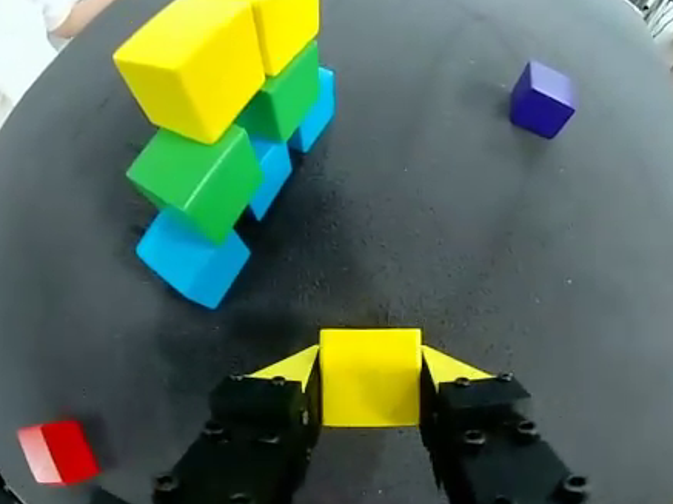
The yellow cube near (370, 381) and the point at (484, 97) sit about 6.7 inches from each other.
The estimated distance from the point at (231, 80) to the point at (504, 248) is 5.2 inches.
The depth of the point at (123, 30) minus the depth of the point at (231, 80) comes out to 4.9 inches.
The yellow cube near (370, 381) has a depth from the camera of 3.7 inches.
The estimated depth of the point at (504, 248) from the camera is 5.4 inches.
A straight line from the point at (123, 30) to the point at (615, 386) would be 17.9 inches long.
